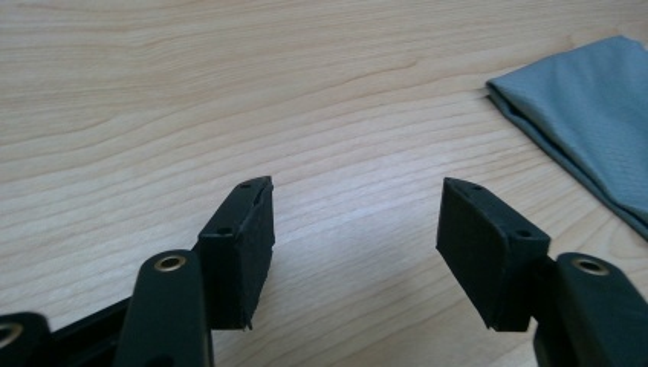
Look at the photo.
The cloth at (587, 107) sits 7.1 in from the camera.
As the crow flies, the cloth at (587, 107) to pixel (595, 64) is 1.3 in.
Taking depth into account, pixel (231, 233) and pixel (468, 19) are 9.3 in apart.
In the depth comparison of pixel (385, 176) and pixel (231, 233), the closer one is pixel (231, 233).
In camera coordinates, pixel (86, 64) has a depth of 6.1 in.
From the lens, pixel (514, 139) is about 6.5 in away.
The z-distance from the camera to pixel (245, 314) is 2.8 in.
